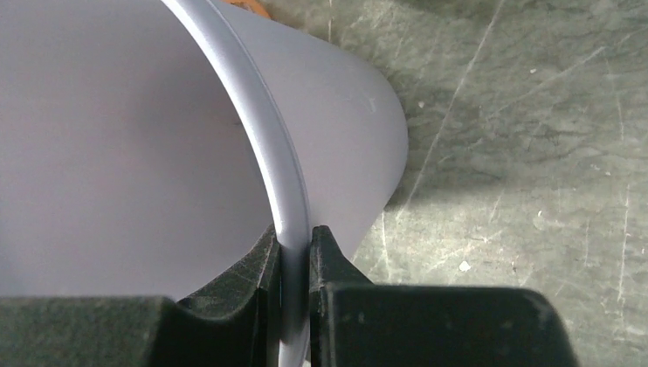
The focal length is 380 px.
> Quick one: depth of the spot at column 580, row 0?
about 280 millimetres
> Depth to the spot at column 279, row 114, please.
about 117 millimetres
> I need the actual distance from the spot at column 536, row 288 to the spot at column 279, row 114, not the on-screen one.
about 307 millimetres
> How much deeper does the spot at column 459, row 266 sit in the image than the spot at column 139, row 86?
about 118 millimetres
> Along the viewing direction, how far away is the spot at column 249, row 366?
about 70 millimetres
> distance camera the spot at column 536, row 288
about 326 millimetres
